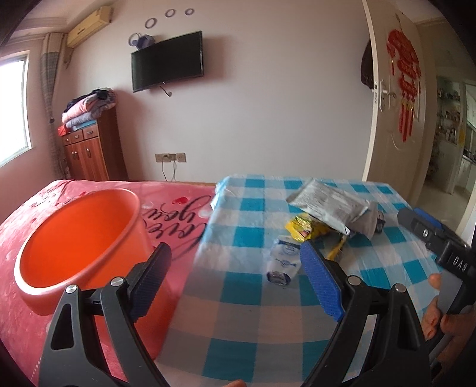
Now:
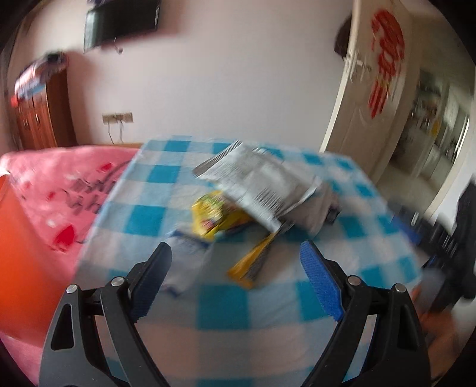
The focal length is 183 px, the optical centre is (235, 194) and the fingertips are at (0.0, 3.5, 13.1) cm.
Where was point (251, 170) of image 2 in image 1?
[326, 197]
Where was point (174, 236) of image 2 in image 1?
[280, 244]
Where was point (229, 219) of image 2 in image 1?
[315, 231]
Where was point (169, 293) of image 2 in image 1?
[278, 283]
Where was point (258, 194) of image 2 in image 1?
[333, 212]
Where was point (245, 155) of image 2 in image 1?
[319, 187]
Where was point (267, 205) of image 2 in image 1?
[340, 219]
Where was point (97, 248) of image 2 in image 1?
[211, 258]
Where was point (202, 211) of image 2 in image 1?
[297, 226]
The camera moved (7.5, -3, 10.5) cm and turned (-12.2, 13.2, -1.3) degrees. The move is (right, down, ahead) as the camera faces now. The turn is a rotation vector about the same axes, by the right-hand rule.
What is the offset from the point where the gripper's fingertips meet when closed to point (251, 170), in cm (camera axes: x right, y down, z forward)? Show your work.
Same point in image 1: (326, 197)
Lens distortion: too large to triangulate
Estimated depth ≈ 23.9 cm
Right of the camera = (x - centre x) · depth / focal length = (251 - 235) · 23.9 / 183 = 2.1 cm
Down from the camera = (y - centre y) · depth / focal length = (170 - 194) · 23.9 / 183 = -3.1 cm
From the fingertips = (right, down, depth) - fingertips = (2.1, -3.1, 23.9) - (0.0, 3.5, 13.1) = (2.1, -6.6, 10.8) cm
Is that point where the fingertips would close? no
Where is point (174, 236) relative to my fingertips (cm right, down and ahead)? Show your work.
Same point in image 1: (280, 244)
Lens distortion: too large to triangulate
Estimated depth ≈ 20.4 cm
Right of the camera ≈ -7.1 cm
Down from the camera ≈ 4.9 cm
From the fingertips = (right, down, depth) - fingertips = (-7.1, 4.9, 20.4) - (0.0, 3.5, 13.1) = (-7.1, 1.4, 7.3) cm
Is that point where the fingertips would close? no
